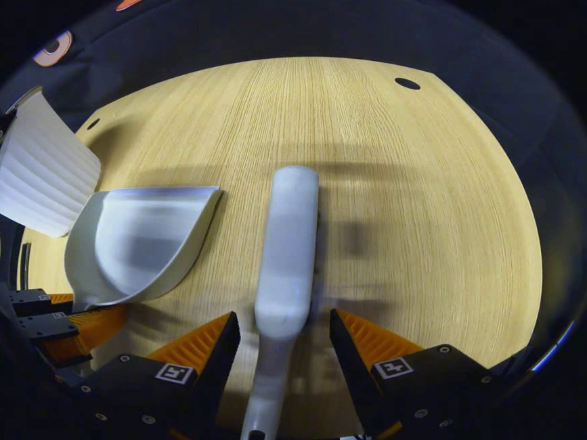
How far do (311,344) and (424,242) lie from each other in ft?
0.50

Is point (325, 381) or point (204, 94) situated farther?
point (204, 94)

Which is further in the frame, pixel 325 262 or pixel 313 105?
pixel 313 105

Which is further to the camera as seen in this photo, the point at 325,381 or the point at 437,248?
the point at 437,248

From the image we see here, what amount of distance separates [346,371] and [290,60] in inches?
24.99

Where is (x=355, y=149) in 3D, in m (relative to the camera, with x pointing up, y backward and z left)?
(0.098, -0.244, -0.077)

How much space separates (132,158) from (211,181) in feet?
0.62

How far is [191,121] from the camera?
297mm

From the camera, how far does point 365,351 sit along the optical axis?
86 mm

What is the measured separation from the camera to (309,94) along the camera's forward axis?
309 millimetres

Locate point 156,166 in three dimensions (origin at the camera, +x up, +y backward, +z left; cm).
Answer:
(8.8, -25.6, 19.5)

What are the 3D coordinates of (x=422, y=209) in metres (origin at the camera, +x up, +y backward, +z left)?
(0.013, -0.204, -0.140)

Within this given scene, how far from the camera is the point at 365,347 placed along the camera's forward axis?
0.295 feet

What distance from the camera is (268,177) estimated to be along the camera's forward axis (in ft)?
0.76

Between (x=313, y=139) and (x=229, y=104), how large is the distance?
180 millimetres

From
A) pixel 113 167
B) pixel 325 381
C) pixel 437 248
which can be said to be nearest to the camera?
pixel 325 381

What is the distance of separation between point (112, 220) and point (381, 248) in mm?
325

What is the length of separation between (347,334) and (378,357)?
3.0 centimetres

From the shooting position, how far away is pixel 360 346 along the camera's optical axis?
92 mm

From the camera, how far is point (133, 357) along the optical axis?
0.192 feet

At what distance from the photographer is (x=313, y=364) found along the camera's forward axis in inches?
5.59

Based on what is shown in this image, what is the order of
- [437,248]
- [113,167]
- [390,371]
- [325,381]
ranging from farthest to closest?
[113,167]
[437,248]
[325,381]
[390,371]

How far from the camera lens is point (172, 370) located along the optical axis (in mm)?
58
